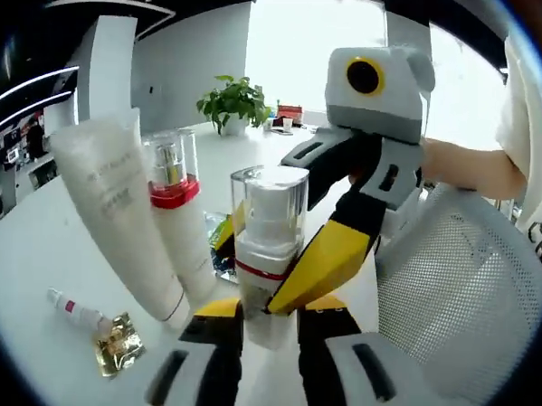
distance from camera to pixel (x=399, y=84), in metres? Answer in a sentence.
In this image, the depth of pixel (x=399, y=84) is roughly 0.078m.
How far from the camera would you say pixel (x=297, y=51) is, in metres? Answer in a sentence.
The depth of pixel (x=297, y=51) is 1.788m.
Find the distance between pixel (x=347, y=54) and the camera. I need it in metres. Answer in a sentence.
The camera is separated from pixel (x=347, y=54) by 0.089m.
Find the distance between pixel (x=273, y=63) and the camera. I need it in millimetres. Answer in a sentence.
From the lens, pixel (x=273, y=63) is about 1939mm away.
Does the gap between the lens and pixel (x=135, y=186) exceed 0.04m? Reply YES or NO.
YES
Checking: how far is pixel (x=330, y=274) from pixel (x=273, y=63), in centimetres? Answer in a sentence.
The vector from pixel (x=330, y=274) to pixel (x=273, y=63) has a length of 258.6cm.
